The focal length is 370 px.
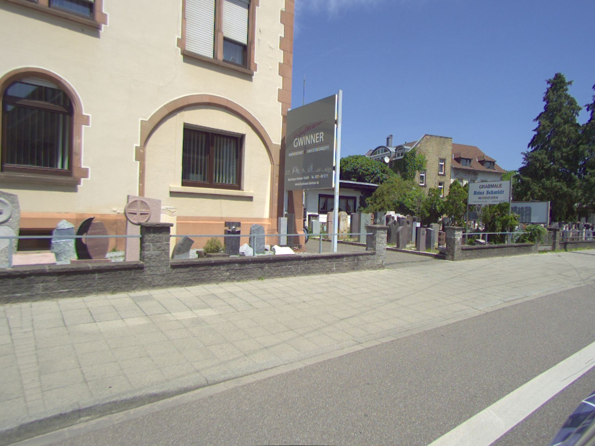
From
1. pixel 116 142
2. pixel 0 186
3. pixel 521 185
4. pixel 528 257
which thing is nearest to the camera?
pixel 0 186

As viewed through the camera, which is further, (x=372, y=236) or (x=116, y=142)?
(x=372, y=236)

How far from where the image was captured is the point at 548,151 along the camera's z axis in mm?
38353

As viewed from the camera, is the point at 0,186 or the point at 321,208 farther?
the point at 321,208

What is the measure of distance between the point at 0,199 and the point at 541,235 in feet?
57.1

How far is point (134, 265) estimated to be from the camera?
18.9 ft

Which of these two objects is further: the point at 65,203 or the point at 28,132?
the point at 28,132

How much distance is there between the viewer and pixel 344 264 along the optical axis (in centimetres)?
861

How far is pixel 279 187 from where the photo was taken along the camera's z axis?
36.5 ft

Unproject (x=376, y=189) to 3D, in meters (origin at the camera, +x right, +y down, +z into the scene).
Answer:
(5.06, -2.05, 23.58)

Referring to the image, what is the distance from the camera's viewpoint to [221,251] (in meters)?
8.18

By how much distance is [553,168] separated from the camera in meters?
37.9

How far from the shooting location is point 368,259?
9088mm

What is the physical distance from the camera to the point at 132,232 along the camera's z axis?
6.64 metres

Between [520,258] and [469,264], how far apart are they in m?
3.27

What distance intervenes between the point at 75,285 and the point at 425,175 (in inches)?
1934

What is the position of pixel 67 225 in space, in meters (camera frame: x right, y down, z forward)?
(-4.68, 0.04, 7.52)

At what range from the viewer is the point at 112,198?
328 inches

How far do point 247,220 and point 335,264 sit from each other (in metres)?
3.29

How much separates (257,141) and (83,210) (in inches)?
190

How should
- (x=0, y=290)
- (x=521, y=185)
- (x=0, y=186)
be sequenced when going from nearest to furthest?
(x=0, y=290)
(x=0, y=186)
(x=521, y=185)

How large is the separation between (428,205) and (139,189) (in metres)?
14.9

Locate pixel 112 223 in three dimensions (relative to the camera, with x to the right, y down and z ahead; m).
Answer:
(-4.14, 0.00, 8.25)
